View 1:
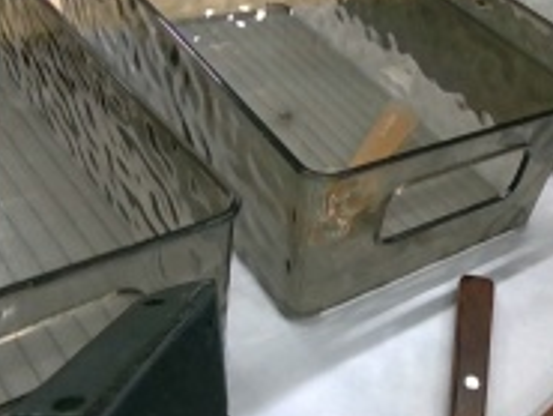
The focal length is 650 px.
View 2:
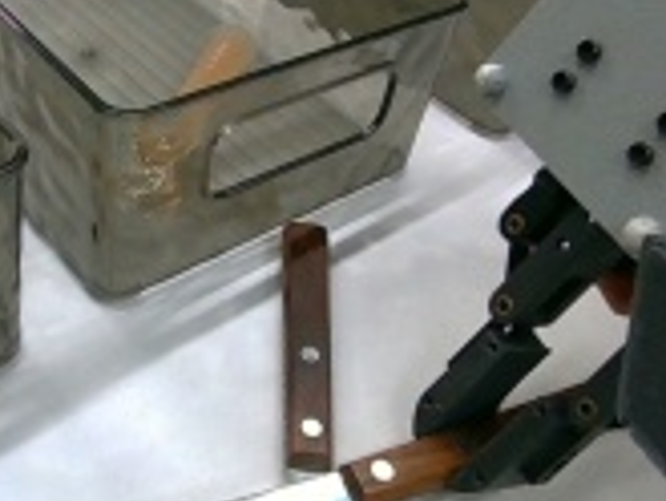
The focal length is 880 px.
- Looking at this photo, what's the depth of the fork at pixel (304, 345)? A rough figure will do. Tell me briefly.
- Around 0.28 m.
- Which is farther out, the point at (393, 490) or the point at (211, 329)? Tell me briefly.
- The point at (211, 329) sits farther back.
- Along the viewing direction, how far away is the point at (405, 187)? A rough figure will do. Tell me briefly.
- Its depth is about 0.36 m.
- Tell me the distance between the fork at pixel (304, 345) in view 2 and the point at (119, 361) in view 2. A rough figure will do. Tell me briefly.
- It comes to 0.06 m.
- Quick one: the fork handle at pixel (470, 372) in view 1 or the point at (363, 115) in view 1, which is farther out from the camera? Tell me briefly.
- The point at (363, 115) in view 1, by depth.
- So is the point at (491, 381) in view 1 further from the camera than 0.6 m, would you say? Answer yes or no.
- No.
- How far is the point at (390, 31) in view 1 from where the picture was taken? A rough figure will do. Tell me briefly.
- It's roughly 0.39 m from the lens.
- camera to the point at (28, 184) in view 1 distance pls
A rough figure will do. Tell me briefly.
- Around 0.32 m.
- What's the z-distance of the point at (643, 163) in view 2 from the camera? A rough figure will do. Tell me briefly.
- 0.17 m from the camera.
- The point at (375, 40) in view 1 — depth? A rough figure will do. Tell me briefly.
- Close to 0.41 m.
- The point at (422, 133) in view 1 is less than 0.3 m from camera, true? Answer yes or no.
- No.
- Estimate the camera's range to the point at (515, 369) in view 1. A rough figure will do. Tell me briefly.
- 0.25 m from the camera.
